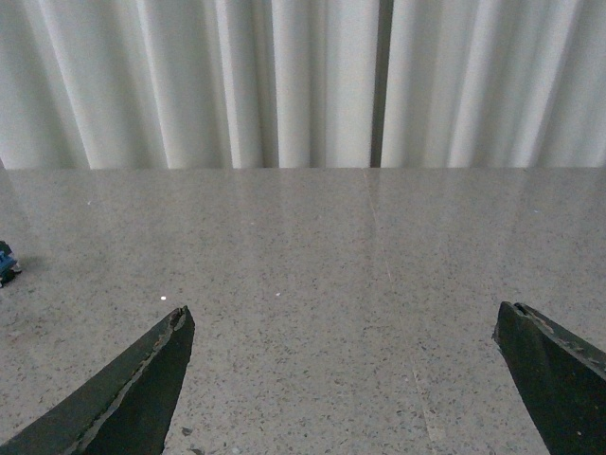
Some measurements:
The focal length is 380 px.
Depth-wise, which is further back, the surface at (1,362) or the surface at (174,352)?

The surface at (1,362) is more distant.

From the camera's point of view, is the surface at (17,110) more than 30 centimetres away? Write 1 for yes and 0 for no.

1

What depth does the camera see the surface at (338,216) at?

Maybe 49.8 centimetres.

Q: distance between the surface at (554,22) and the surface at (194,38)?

Around 54.8 centimetres, point to point.

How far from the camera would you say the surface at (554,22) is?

About 55.5 centimetres from the camera.

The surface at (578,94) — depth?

Roughly 61.5 centimetres.

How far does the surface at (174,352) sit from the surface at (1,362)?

Around 30.1 centimetres.

